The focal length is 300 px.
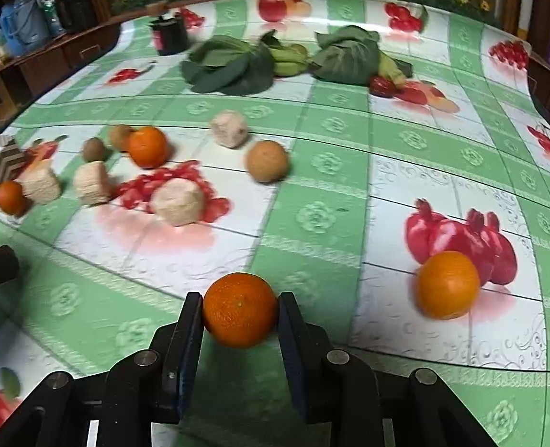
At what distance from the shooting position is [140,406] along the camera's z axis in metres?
0.056

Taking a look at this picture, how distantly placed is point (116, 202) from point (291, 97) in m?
0.184

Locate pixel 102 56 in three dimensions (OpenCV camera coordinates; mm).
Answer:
(-335, -344, 451)

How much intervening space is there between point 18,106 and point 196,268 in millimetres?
2237

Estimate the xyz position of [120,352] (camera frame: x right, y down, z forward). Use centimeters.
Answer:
(-7.4, 6.4, 12.1)

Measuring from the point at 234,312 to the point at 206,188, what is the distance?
10.4cm

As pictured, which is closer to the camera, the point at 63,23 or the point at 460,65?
the point at 460,65

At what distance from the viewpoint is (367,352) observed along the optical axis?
12.3 centimetres

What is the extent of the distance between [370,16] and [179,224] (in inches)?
16.77

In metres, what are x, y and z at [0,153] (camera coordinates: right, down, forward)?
(-0.266, -0.072, 0.189)

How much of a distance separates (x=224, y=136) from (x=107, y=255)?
0.377 ft

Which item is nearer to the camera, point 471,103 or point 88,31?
point 471,103

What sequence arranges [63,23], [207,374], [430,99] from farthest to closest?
[63,23] → [430,99] → [207,374]

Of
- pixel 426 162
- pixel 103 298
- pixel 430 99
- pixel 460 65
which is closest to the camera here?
pixel 103 298

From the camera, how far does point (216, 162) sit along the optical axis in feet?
0.673

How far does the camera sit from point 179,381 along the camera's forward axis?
70 millimetres

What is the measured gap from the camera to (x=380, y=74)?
26.2cm

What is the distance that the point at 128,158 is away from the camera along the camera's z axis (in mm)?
216

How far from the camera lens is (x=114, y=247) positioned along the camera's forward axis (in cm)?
16.1

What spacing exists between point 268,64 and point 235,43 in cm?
4.8

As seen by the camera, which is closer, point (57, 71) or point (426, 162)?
point (426, 162)

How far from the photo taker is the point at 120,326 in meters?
0.130

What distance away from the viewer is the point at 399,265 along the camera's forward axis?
151 millimetres
